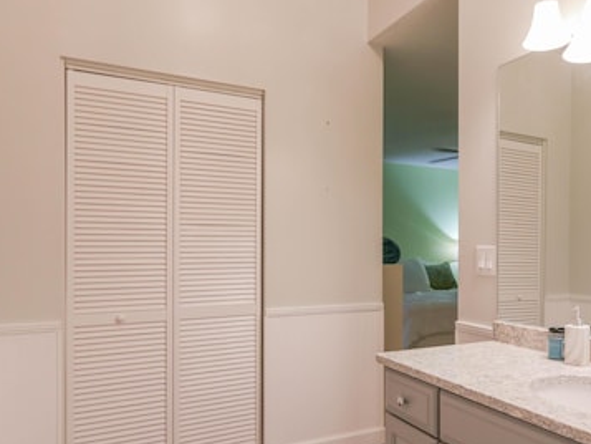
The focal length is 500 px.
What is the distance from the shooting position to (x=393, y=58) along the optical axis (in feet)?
11.6

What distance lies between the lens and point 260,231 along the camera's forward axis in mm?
3004

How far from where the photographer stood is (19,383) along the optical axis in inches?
99.8

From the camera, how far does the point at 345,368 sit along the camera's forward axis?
3.12 metres

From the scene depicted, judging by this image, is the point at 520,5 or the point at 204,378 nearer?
the point at 520,5

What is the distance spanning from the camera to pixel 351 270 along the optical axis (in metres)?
3.17

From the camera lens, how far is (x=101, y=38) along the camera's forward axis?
107 inches

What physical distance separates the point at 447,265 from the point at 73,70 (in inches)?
214

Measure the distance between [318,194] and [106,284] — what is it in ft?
4.10

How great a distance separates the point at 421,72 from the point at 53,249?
269 cm

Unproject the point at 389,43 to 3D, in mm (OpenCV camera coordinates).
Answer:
(633, -1167, 3272)

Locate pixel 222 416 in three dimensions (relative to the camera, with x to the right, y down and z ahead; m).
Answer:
(-0.39, 1.10, 2.88)

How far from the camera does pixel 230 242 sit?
2.94m

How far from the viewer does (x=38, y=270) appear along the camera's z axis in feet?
8.49

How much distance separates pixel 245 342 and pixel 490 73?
6.40ft

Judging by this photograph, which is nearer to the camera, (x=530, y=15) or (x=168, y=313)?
(x=530, y=15)

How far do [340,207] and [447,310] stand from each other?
7.76ft

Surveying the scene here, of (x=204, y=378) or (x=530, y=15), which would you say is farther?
(x=204, y=378)

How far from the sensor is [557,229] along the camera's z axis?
1798mm

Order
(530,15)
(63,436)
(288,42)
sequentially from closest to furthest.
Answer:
1. (530,15)
2. (63,436)
3. (288,42)

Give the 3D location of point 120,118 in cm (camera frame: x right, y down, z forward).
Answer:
(-86, -52, 277)

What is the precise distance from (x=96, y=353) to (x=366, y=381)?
1.56 m

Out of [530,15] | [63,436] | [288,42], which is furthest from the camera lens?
[288,42]
